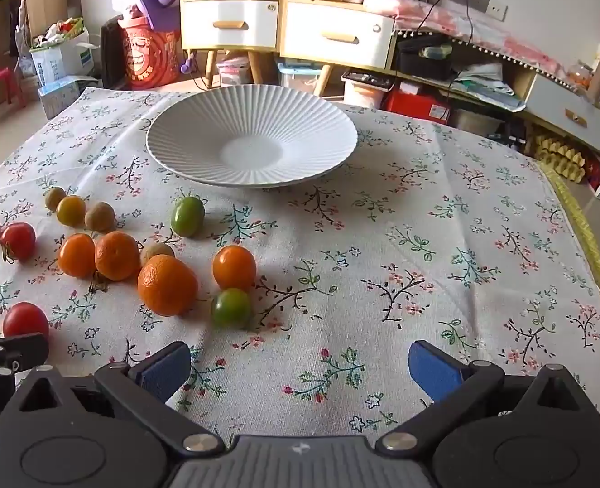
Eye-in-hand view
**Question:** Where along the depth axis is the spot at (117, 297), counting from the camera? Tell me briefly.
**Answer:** The depth is 21.9 centimetres.

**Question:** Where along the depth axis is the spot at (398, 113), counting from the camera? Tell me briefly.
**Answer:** The depth is 113.2 centimetres.

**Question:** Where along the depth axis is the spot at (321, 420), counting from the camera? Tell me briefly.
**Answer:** The depth is 17.1 centimetres.

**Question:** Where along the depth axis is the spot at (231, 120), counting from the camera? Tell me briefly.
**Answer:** The depth is 36.2 centimetres.

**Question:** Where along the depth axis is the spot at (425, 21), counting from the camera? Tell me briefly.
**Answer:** The depth is 87.0 centimetres.

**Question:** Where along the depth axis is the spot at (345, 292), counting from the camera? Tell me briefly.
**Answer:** The depth is 23.5 centimetres.

